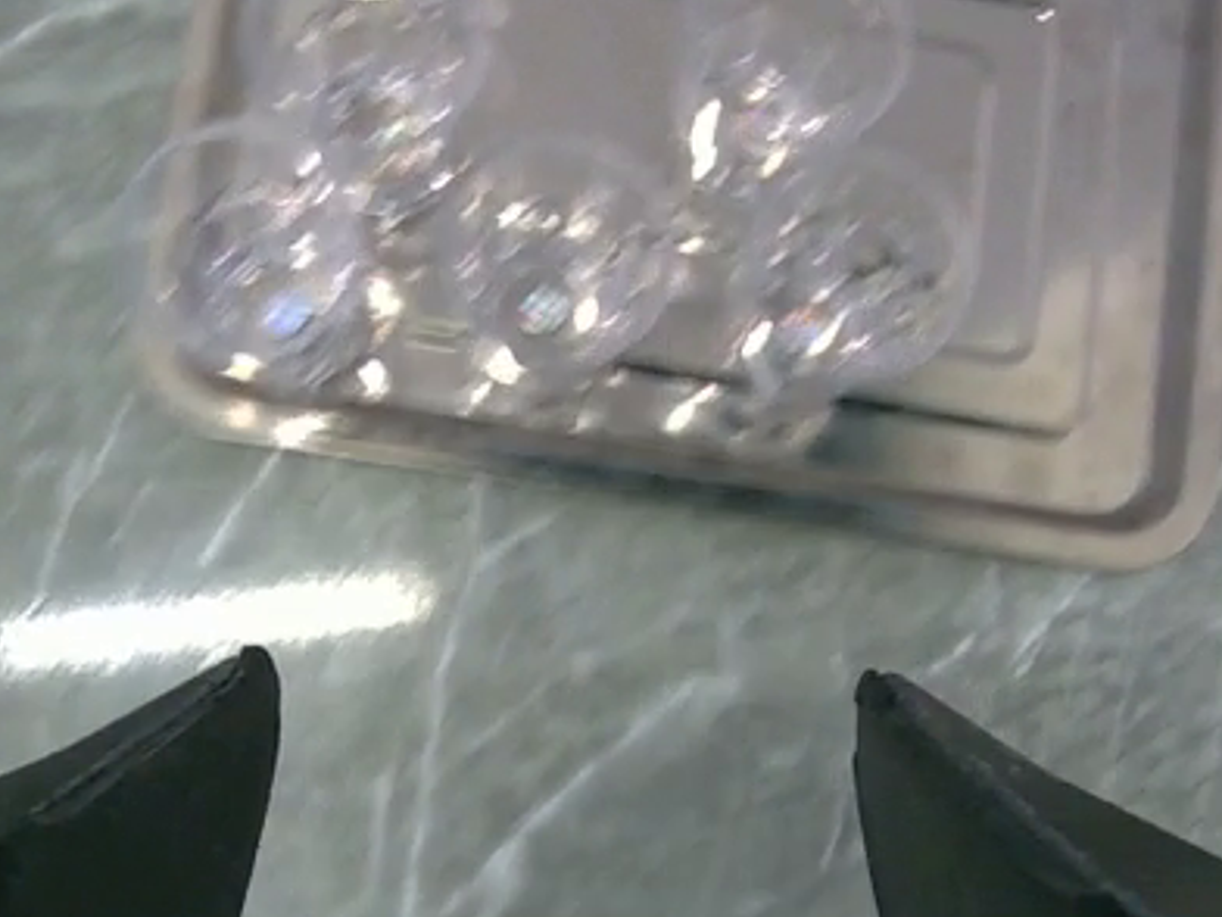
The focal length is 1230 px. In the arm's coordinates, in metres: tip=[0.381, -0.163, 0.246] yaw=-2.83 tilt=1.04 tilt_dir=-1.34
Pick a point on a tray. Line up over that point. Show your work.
Tray: at (1195, 260)
Spot straight below the gripper: (500, 715)
Offset right in the picture ~ 0.230 m
Offset up in the picture ~ 0.155 m
Picture right, in the arm's axes = (cos(yaw), sin(yaw)) = (cos(-2.83), sin(-2.83)) = (-0.952, -0.307)
Picture up, in the arm's axes = (-sin(yaw), cos(yaw)) = (0.307, -0.952)
Move = offset right * picture right + offset up * picture up = 0.230 * (-0.952, -0.307) + 0.155 * (0.307, -0.952) = (-0.171, -0.218) m
Goal = tip + move = (0.381, -0.163) + (-0.171, -0.218) = (0.210, -0.381) m
Length of the move = sqrt((-0.171)**2 + (-0.218)**2) = 0.277 m
Lined up to begin with (within 0.02 m)? 0.277 >= 0.02, so no
